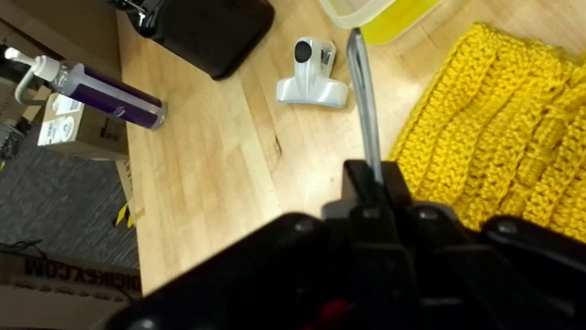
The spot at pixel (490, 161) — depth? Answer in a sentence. The spot at pixel (490, 161) lies at roughly 329 millimetres from the camera.
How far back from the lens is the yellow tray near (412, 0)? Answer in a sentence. In this image, the depth of the yellow tray near (412, 0) is roughly 415 millimetres.
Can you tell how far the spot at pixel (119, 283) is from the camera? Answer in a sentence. The spot at pixel (119, 283) is at a depth of 1750 millimetres.
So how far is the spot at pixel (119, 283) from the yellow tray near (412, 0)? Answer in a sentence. The 3D distance between the spot at pixel (119, 283) and the yellow tray near (412, 0) comes to 1626 millimetres.
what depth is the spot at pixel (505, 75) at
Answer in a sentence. Measured from the camera, the spot at pixel (505, 75) is 346 millimetres away.
